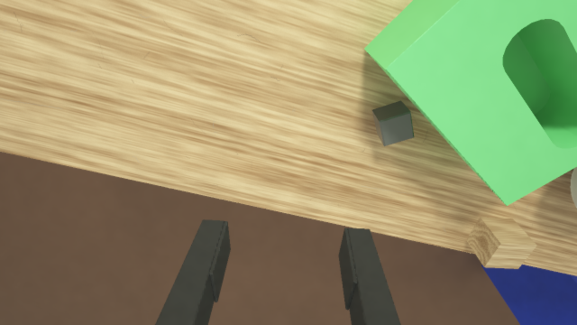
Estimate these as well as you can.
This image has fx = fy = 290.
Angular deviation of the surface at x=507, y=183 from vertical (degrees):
90
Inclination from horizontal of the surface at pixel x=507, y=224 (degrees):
90
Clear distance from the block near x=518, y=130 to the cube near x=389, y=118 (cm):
0.6
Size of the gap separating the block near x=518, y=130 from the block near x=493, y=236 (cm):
8.0
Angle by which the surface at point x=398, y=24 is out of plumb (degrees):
0
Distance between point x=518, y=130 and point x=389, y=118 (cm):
8.8
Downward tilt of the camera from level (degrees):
57
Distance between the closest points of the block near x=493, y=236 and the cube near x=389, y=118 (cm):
16.4
